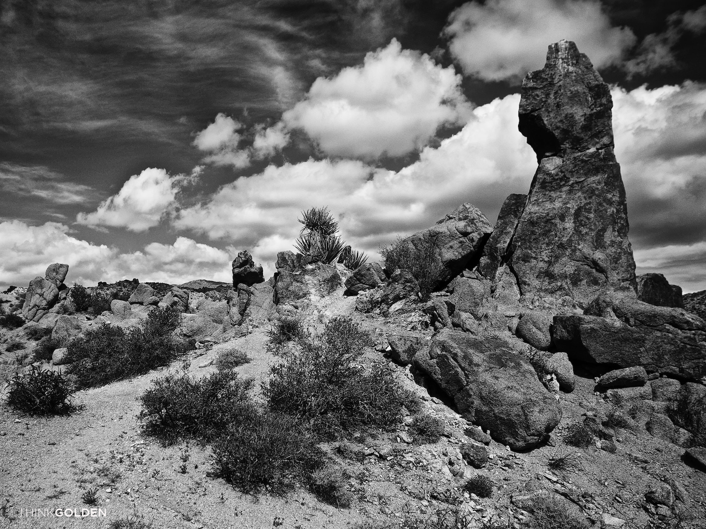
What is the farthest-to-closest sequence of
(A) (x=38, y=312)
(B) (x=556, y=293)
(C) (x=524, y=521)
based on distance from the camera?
(A) (x=38, y=312) > (B) (x=556, y=293) > (C) (x=524, y=521)

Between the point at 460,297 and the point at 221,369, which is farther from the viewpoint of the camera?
the point at 460,297

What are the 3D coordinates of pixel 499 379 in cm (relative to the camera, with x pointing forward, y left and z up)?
(938, -351, -276)

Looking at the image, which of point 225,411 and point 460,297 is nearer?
point 225,411

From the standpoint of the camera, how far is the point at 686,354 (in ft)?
34.3

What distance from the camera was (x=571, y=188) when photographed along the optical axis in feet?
47.0

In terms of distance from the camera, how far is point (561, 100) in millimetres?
14702

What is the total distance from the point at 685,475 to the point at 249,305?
16.0 metres

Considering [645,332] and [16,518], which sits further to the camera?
[645,332]

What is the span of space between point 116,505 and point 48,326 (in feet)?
71.7

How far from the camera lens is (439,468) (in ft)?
26.9

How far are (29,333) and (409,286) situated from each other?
867 inches

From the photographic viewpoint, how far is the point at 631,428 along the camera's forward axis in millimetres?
9671

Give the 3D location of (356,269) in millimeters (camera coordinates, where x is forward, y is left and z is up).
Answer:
(19395, -165, -253)

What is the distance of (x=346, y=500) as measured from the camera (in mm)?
7192

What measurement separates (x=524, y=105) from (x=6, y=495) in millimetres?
17959

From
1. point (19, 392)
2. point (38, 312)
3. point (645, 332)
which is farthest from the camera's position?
point (38, 312)

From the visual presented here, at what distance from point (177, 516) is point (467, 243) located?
1385 cm

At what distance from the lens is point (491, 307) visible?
1396 centimetres

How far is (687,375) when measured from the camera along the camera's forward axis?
34.3 feet

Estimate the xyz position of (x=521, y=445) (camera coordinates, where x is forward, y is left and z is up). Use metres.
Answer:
(8.84, -3.79, -4.07)

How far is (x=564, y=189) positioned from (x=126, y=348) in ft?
53.1

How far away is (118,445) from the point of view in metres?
8.14
